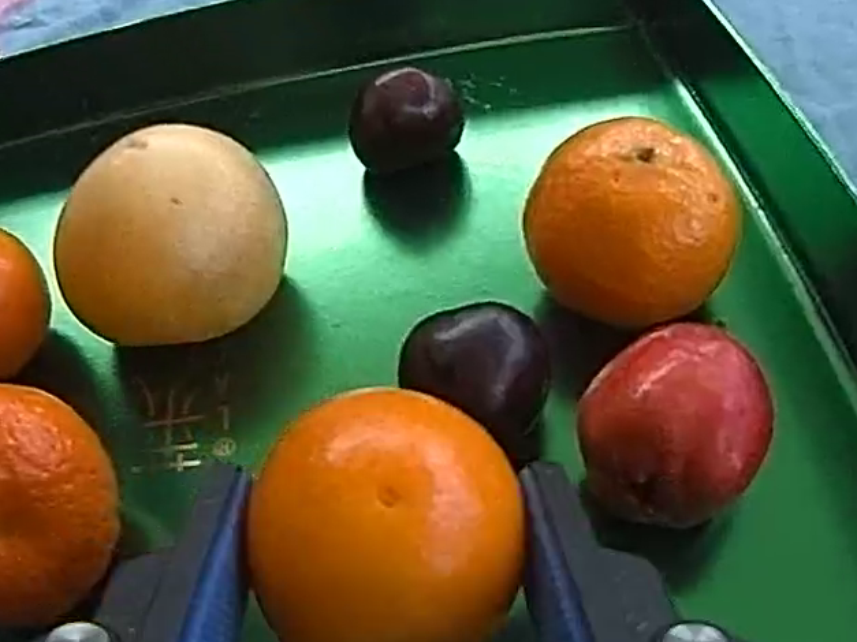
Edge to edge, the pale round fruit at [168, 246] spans 5.1 centimetres.
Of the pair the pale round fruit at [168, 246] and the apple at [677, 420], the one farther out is the pale round fruit.
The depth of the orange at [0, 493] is 12.5 centimetres.
